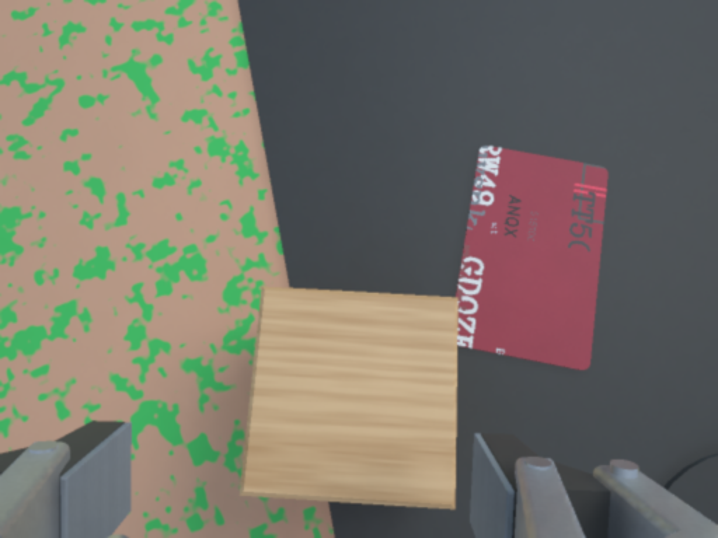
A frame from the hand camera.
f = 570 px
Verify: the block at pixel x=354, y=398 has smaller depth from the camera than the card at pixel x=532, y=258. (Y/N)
Y
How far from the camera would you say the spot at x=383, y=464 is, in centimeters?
15.4 cm
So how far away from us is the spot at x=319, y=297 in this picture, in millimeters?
166 mm
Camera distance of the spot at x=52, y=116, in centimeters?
24.8 cm
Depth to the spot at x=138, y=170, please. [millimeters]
241 mm
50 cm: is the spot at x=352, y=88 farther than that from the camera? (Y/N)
N
